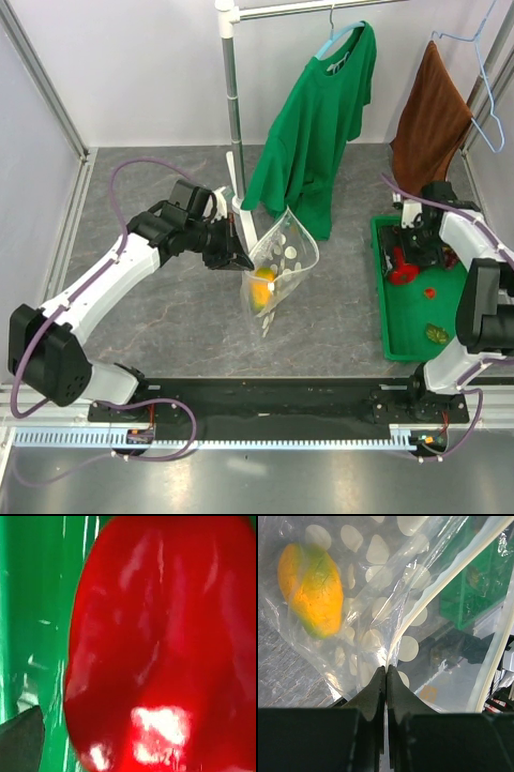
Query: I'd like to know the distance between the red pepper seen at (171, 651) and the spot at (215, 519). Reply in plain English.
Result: Approximately 4.0 centimetres.
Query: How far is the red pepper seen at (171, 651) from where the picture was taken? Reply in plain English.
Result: Roughly 11.7 centimetres from the viewpoint.
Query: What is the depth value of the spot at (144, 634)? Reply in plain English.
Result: It's about 11.9 centimetres away.
